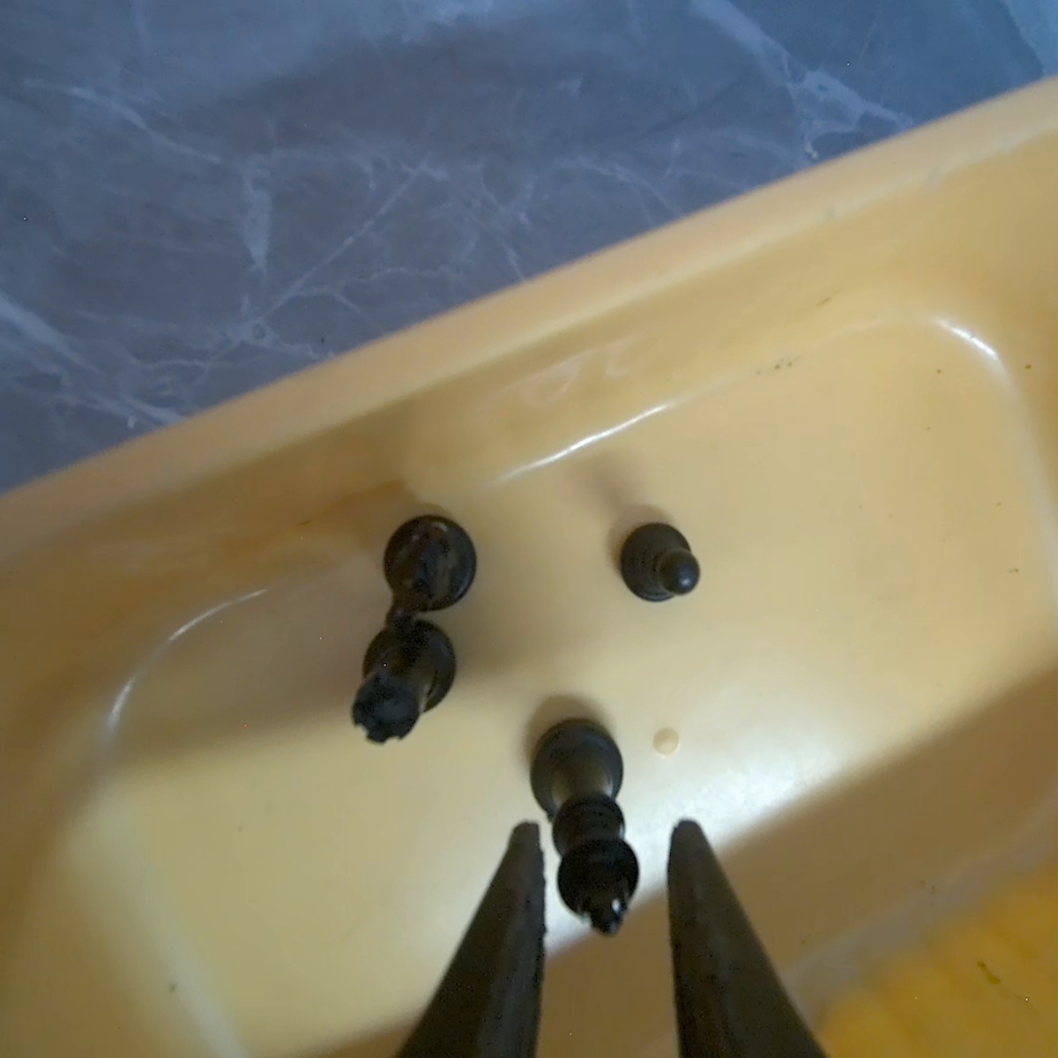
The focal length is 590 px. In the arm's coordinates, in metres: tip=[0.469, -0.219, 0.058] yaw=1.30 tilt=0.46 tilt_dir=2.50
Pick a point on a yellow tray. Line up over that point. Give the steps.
Yellow tray: pixel (1032, 398)
Spot straight below the gripper: (607, 860)
Offset right in the picture ≈ 0.109 m
Offset up in the picture ≈ 0.075 m
Picture right, in the arm's axes = (cos(yaw), sin(yaw)) = (cos(1.30), sin(1.30)) = (0.267, 0.964)
Picture up, in the arm's axes = (-sin(yaw), cos(yaw)) = (-0.964, 0.267)
Move = offset right * picture right + offset up * picture up = 0.109 * (0.267, 0.964) + 0.075 * (-0.964, 0.267) = (-0.043, 0.125) m
New position = tip + move = (0.469, -0.219) + (-0.043, 0.125) = (0.426, -0.094) m
Distance to move = sqrt((-0.043)^2 + 0.125^2) = 0.132 m
Already lined up (within 0.02 m)? 0.132 >= 0.02, so no
